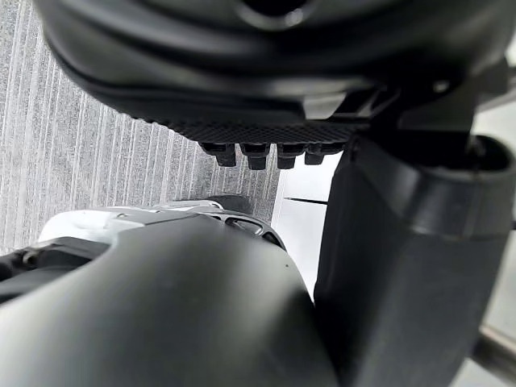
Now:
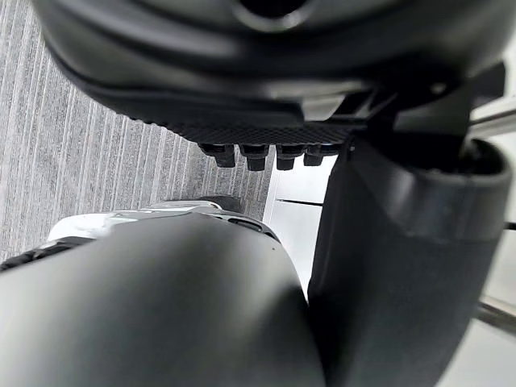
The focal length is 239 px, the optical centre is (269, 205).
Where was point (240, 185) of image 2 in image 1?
[248, 183]
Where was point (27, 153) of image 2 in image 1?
[43, 157]
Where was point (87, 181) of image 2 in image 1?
[99, 182]
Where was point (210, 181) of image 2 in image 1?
[218, 180]
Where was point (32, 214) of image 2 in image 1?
[49, 215]
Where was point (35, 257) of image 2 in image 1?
on the gripper
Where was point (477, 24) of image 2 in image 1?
on the gripper
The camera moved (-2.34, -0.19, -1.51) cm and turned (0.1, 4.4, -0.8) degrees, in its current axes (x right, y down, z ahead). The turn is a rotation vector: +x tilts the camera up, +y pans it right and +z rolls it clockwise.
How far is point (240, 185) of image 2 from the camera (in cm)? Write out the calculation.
Same point in image 1: (248, 183)
Lens distortion: small
Corrected for the turn = (248, 183) rotated by (-0.1, -4.4, 0.8) degrees = (230, 183)
Parallax in x = 230 - 240 = -10 px
Pixels from centre = 230 - 269 = -39 px
Depth = (focal length * move right - pixels from centre * move ahead) / parallax = (239 * (-2.34) - (-39) * (-1.51)) / (-10) = (-559.26 - 58.89) / (-10) = -618.15 / (-10) = 61.8 cm
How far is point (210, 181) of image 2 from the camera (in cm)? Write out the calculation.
Same point in image 1: (218, 180)
Lens distortion: small
Corrected for the turn = (218, 180) rotated by (-0.1, -4.4, 0.8) degrees = (199, 179)
Parallax in x = 199 - 210 = -11 px
Pixels from centre = 199 - 269 = -70 px
Depth = (focal length * move right - pixels from centre * move ahead) / parallax = (239 * (-2.34) - (-70) * (-1.51)) / (-11) = (-559.26 - 105.7) / (-11) = -664.96 / (-11) = 60.5 cm
